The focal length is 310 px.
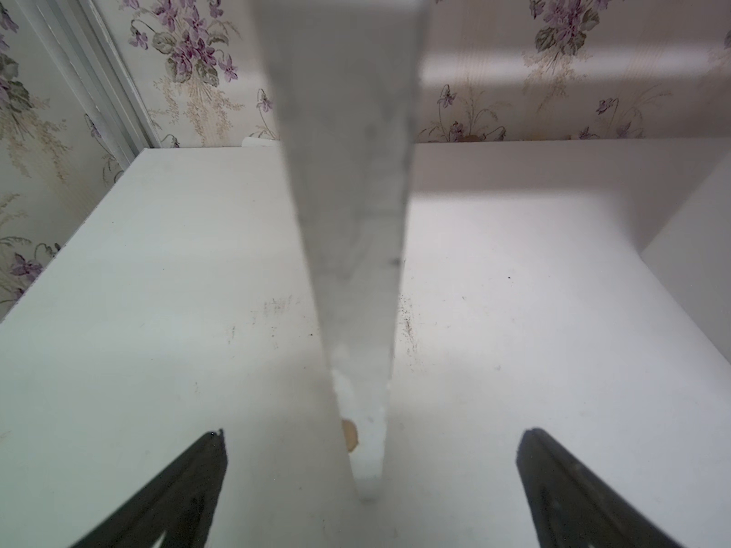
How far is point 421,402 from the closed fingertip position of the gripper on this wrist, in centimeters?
9.9

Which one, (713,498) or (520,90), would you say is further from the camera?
(520,90)

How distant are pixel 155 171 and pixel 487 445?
1.344 ft

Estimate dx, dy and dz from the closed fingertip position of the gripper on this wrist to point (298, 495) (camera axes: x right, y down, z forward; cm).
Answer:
(-3.7, 5.7, 6.3)

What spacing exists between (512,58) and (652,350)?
0.339m

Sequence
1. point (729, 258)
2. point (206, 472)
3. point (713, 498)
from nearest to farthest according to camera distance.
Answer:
point (206, 472) → point (713, 498) → point (729, 258)

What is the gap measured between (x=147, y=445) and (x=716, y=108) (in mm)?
718

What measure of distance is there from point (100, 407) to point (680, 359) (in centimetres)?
37.0

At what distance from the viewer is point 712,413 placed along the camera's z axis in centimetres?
17.7

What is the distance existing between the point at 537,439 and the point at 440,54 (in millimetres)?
403

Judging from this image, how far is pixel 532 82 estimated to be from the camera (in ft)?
1.265

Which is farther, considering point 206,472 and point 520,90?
point 520,90

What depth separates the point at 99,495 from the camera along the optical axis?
16.2 cm

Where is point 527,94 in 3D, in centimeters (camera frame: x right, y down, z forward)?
(21.3, -22.1, 39.5)

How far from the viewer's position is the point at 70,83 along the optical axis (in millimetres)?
336

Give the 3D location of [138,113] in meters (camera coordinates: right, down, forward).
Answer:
(-0.283, -0.188, 0.389)

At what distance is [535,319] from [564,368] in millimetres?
36

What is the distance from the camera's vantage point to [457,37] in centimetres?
35.2

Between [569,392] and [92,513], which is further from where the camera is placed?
[569,392]

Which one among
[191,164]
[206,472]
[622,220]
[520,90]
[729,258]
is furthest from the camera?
[520,90]

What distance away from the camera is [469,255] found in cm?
26.2

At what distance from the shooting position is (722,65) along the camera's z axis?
0.375 m

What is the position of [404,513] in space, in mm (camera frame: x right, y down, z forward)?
(19, 111, 153)

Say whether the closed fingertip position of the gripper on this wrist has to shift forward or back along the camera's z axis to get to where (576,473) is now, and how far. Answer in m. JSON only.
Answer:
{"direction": "back", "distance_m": 0.024}

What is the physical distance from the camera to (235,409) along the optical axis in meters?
0.187

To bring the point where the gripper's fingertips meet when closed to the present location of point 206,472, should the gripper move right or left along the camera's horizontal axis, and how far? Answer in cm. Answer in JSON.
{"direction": "left", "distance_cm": 4.7}

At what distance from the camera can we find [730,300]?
0.634 feet
